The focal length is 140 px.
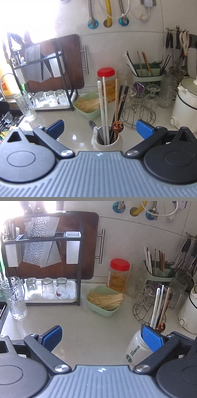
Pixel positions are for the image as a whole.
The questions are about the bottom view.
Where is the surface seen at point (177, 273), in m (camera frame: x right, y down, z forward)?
(0.447, -0.145, 0.683)

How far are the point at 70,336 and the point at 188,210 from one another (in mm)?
851

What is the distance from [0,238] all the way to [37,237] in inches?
5.58

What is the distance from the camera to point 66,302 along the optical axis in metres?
0.597

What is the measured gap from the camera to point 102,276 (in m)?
0.738

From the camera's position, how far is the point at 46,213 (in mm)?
344

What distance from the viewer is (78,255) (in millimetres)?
470

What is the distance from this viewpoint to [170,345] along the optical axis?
79 millimetres

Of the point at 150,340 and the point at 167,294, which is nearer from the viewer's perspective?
the point at 150,340

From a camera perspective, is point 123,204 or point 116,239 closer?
point 123,204

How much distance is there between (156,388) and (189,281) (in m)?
0.804

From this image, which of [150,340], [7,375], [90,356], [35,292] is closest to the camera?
[7,375]

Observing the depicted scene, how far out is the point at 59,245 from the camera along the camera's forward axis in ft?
1.487

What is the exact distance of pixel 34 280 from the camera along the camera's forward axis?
1.878ft

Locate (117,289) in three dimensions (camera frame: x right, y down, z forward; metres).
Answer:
(0.093, -0.047, 0.669)

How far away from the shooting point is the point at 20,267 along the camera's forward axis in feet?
1.752

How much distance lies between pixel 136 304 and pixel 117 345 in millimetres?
261
